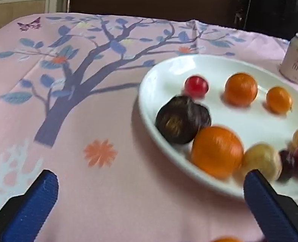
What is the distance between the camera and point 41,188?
99mm

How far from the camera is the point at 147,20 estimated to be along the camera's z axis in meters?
0.521

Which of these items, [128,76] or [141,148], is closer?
[141,148]

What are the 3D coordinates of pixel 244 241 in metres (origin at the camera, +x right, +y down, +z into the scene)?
(0.080, 0.103, 0.166)

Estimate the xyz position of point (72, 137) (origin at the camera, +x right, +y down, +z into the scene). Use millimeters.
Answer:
(-79, 18, 231)

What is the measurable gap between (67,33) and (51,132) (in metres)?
0.264

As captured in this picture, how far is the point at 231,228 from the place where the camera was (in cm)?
17.4

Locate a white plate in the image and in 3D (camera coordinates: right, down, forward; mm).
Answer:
[154,87], at (6, -40, 270)

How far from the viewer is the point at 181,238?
0.167 meters

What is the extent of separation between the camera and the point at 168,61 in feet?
1.011

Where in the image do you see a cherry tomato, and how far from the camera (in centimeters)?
(196, 85), 27.9 centimeters

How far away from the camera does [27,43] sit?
1.260 ft

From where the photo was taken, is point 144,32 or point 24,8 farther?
point 24,8

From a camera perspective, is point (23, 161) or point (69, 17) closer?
point (23, 161)

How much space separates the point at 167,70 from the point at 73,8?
0.933m

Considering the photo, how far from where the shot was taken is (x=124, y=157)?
0.220 metres

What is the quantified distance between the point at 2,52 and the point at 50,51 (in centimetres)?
9.3

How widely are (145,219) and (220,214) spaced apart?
65 mm

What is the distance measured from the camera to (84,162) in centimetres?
21.1
